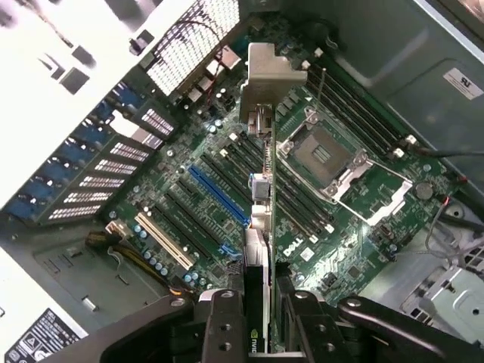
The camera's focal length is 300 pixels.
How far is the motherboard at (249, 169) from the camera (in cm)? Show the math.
Physical size ≈ 30.3 cm
Endpoints: (175, 99), (368, 282)
Size in pixels = √((368 − 175)² + (282 − 99)²) = 266 px
Depth = focal length × physical size / size in pixels = 300 × 30.3 / 266 = 34.2 cm
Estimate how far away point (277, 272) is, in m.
0.14
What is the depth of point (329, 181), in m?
0.34
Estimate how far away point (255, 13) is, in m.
0.33
